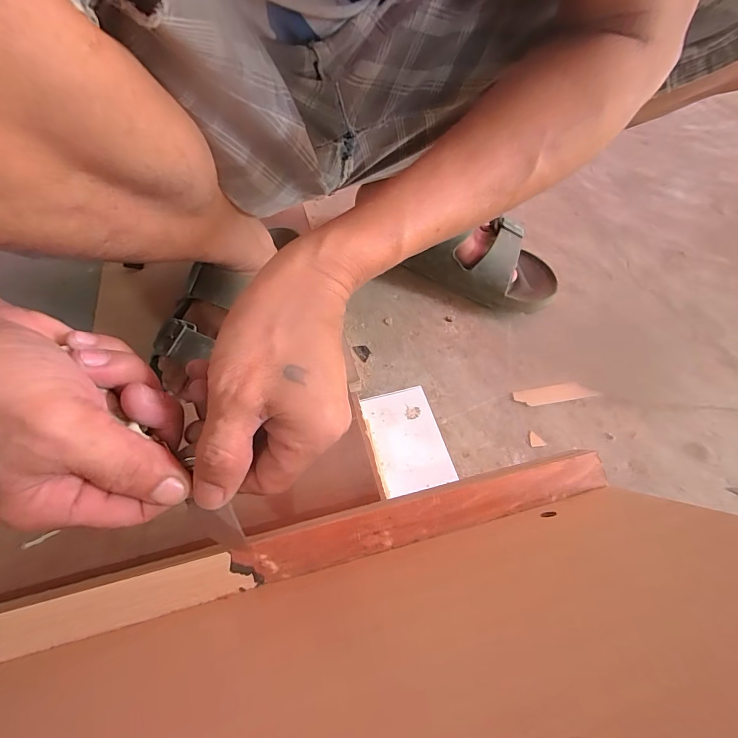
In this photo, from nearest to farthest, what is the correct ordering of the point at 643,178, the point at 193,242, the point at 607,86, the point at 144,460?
the point at 144,460 < the point at 607,86 < the point at 193,242 < the point at 643,178

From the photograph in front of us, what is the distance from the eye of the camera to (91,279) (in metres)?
0.520

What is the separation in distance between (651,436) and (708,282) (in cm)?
27.9

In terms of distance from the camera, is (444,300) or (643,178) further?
(643,178)

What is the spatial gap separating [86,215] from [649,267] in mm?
628

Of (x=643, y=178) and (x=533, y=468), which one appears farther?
(x=643, y=178)

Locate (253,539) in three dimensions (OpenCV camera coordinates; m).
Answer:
(-0.060, 0.089, 0.205)

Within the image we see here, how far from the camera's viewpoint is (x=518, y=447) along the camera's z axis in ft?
1.282

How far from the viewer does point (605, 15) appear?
19.3 cm

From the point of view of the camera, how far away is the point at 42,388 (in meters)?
0.149

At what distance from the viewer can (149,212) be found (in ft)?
0.705

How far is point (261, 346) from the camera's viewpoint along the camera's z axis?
173mm

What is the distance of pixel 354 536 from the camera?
8.23 inches

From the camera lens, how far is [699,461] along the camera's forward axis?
0.377 m

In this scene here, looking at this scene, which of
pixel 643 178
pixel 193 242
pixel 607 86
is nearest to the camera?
pixel 607 86

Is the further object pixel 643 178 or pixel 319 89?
pixel 643 178

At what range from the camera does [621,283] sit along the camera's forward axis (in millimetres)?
518

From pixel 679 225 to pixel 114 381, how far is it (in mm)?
749

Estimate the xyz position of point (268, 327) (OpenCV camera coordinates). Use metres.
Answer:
(-0.044, -0.018, 0.173)

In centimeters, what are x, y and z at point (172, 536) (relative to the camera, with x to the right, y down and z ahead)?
(-12.5, 10.7, 25.2)

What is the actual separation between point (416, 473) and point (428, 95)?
0.312 meters

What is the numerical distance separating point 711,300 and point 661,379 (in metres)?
0.169

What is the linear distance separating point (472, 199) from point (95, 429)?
0.208 m
